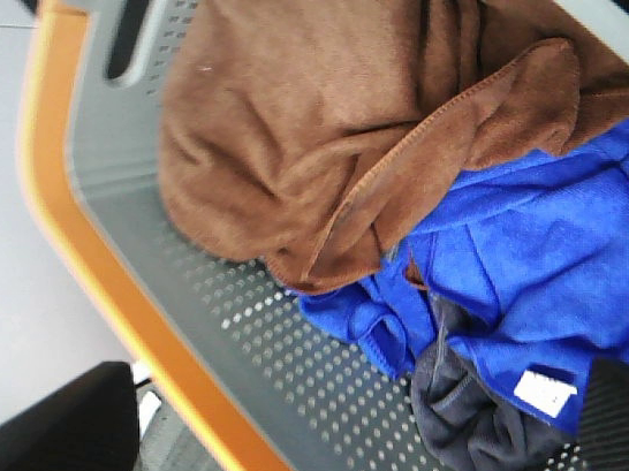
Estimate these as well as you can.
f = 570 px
the basket at (167, 299) offset from gripper (L/R) ... Left: 12 cm
the blue cloth at (592, 255) lateral offset from jaws ... Right: 12 cm
lateral and vertical TCP move to the towel at (317, 151) ... Left: 2 cm and up: 1 cm
the towel at (317, 151) offset from fingertips along pointing direction ... 24 cm
fingertips to the blue cloth at (592, 255) along approach axis ... 18 cm
measured depth of the basket at (167, 299) ... 36 cm
